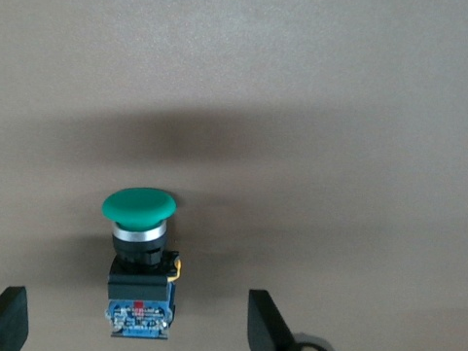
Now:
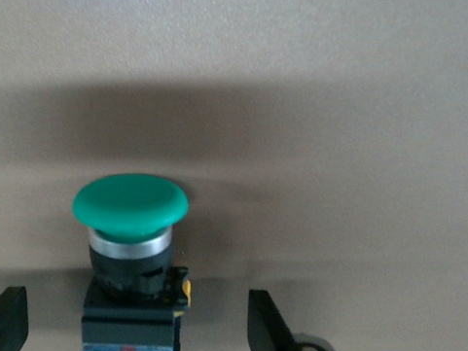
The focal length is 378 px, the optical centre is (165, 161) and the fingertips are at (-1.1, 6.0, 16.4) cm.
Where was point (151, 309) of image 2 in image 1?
[153, 276]
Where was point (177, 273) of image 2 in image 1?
[171, 255]
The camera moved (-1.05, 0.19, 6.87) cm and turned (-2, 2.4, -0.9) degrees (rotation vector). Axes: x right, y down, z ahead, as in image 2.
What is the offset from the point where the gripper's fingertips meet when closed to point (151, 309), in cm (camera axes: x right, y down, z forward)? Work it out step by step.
Same point in image 1: (153, 276)
Lens distortion: small
Without the rotation = (153, 276) rotated by (2, -2.4, 0.9) degrees = (136, 262)
Parallax in y = 262 − 309 = -47 px
Pixels from centre = 262 − 161 = 101 px
Depth = (focal length × move down − pixels from centre × move ahead) ÷ parallax = (378 × 0.19 − 101 × 6.87) ÷ (-47) = (71.82 − 693.87) ÷ (-47) = -622.05 ÷ (-47) = 13.2 cm
Right of the camera = (x − centre x) × depth ÷ focal length = (151 − 165) × 13.2 ÷ 378 = -0.5 cm
Down from the camera = (y − centre y) × depth ÷ focal length = (309 − 161) × 13.2 ÷ 378 = 5.2 cm
From the fingertips = (right, down, depth) − fingertips = (-0.5, 5.2, 13.2) − (-1.1, 6.0, 16.4) = (0.6, -0.8, -3.2) cm
Between the fingers? maybe
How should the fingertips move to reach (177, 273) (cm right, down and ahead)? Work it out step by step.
Same point in image 1: (171, 255)
Lens distortion: small
Without the rotation = (171, 255) rotated by (2, -2.4, 0.9) degrees = (154, 241)
Parallax in y = 241 − 273 = -32 px
Pixels from centre = 241 − 161 = 80 px
Depth = (focal length × move down − pixels from centre × move ahead) ÷ parallax = (378 × 0.19 − 80 × 6.87) ÷ (-32) = (71.82 − 549.6) ÷ (-32) = -477.78 ÷ (-32) = 14.9 cm
Right of the camera = (x − centre x) × depth ÷ focal length = (177 − 165) × 14.9 ÷ 378 = 0.5 cm
Down from the camera = (y − centre y) × depth ÷ focal length = (273 − 161) × 14.9 ÷ 378 = 4.4 cm
From the fingertips = (right, down, depth) − fingertips = (0.5, 4.4, 14.9) − (-1.1, 6.0, 16.4) = (1.6, -1.6, -1.5) cm
Between the fingers? maybe
